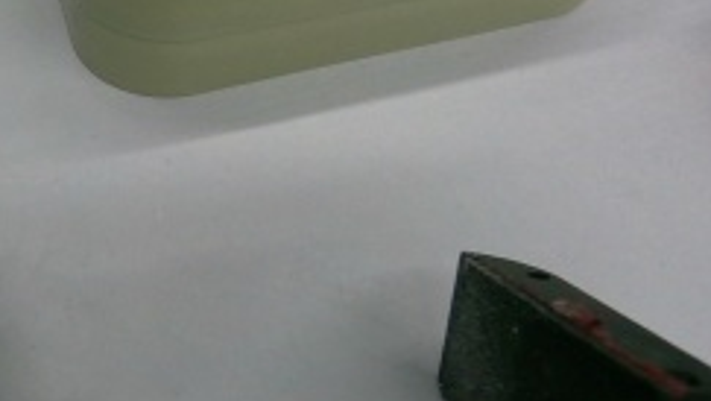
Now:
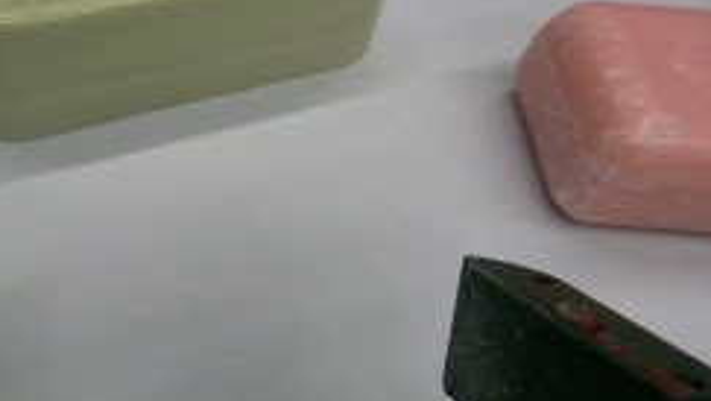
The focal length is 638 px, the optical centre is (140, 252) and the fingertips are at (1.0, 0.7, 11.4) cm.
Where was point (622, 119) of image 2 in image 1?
out of view
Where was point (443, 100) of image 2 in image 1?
[694, 60]
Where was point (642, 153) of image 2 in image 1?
out of view
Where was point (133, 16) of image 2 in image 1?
out of view
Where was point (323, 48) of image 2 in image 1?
out of view
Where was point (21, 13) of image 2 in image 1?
out of view
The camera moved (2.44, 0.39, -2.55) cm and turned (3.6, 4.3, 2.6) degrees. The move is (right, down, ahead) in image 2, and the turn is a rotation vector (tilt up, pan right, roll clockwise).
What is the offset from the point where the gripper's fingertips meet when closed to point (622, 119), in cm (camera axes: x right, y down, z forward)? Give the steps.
In image 1: out of view, so can't triangulate
Depth by eye ≈ 13.1 cm
Right of the camera = (x - centre x) · depth / focal length = (622 - 140) · 13.1 / 638 = 9.9 cm
Down from the camera = (y - centre y) · depth / focal length = (119 - 252) · 13.1 / 638 = -2.7 cm
Offset = (right, down, depth) - fingertips = (9.9, -2.7, 13.1) - (1.0, 0.7, 11.4) = (8.9, -3.4, 1.7) cm
Between the fingers? no
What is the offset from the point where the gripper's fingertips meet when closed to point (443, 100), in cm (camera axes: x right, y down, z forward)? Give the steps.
In image 1: (694, 60)
Lens distortion: small
With the camera's turn undone = (694, 60) rotated by (-3.6, -4.3, -2.6) degrees = (599, 91)
Disparity in x = 599 - 443 = 156 px
Pixels from centre = 599 - 140 = 459 px
Depth = (focal length · move right - pixels from centre · move ahead) / disparity = (638 · 2.44 - 459 · (-2.55)) / 156 = (1556.72 - (-1170.45)) / 156 = 2727.17 / 156 = 17.5 cm
Right of the camera = (x - centre x) · depth / focal length = (443 - 140) · 17.5 / 638 = 8.3 cm
Down from the camera = (y - centre y) · depth / focal length = (100 - 252) · 17.5 / 638 = -4.2 cm
Offset = (right, down, depth) - fingertips = (8.3, -4.2, 17.5) - (1.0, 0.7, 11.4) = (7.3, -4.9, 6.1) cm
Between the fingers? no
